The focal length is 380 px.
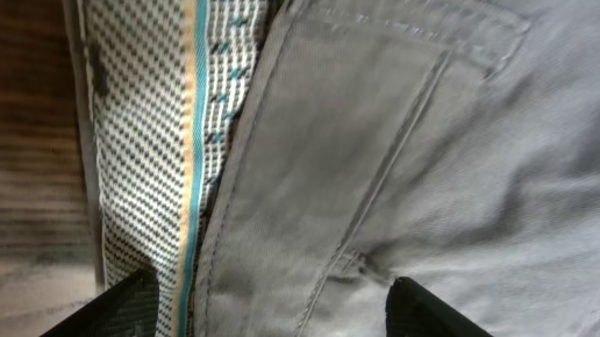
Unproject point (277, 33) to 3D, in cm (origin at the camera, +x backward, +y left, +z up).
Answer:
(-7.3, 0.5, 2.6)

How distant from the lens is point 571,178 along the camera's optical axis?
148mm

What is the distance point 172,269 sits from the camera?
0.09 metres

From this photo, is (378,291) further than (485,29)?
Yes

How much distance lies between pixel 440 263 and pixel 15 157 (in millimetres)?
134

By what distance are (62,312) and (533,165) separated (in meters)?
0.15

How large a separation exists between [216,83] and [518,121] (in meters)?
0.10

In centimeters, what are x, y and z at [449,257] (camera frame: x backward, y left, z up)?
(-14.3, -5.5, -3.3)

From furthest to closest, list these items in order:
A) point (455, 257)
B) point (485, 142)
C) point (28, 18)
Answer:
1. point (455, 257)
2. point (485, 142)
3. point (28, 18)

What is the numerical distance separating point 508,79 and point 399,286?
0.211ft

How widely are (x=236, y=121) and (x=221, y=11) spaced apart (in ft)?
0.07

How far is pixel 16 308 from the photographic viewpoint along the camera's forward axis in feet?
0.29

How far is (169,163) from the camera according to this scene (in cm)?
7.8

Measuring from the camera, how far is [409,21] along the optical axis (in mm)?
82

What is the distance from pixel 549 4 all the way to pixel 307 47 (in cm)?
6.6

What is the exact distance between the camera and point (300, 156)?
91 mm

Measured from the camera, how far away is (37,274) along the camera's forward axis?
0.277 feet

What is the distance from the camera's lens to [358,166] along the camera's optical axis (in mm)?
101

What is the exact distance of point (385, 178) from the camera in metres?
0.11

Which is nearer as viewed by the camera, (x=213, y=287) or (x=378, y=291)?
(x=213, y=287)

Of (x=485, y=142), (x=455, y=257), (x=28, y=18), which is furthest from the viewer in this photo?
(x=455, y=257)

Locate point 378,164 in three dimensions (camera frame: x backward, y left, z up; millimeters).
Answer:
(-103, -21, 1)

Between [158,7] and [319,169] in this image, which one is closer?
[158,7]
